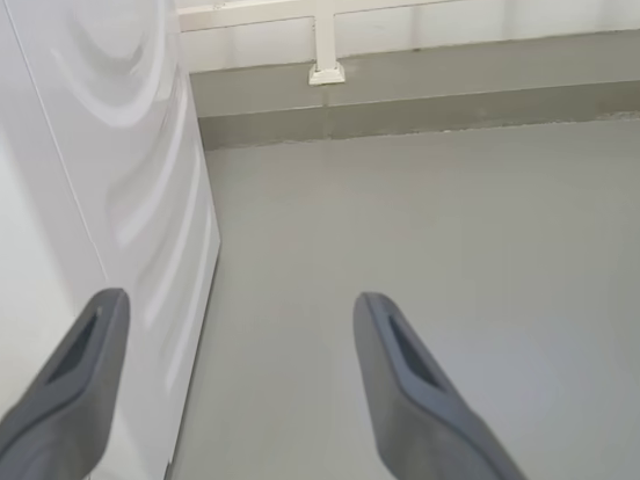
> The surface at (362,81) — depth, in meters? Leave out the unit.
1.17
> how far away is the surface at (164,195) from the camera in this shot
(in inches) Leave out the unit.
23
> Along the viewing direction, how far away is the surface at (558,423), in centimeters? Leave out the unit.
61
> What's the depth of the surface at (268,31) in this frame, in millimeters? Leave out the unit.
1186
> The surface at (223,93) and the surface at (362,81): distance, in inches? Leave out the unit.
11
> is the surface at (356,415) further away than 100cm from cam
no
